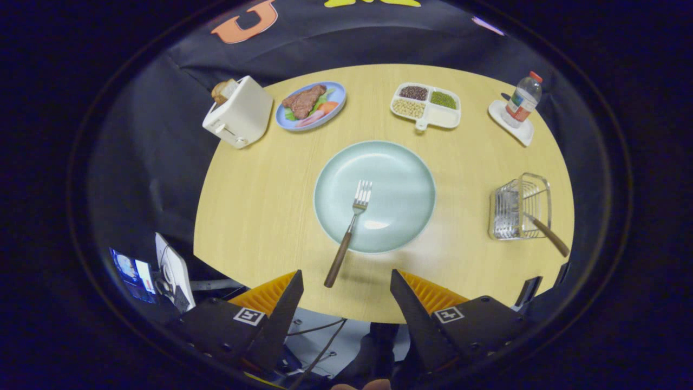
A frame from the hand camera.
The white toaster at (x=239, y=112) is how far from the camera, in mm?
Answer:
298 millimetres
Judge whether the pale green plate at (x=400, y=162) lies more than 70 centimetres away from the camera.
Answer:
No
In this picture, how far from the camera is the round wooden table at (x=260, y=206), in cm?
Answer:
35.2 centimetres
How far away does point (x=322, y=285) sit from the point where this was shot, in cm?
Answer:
26.9 centimetres
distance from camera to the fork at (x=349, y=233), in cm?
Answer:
26.3 centimetres
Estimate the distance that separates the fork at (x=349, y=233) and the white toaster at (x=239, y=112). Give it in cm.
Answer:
39.2 centimetres
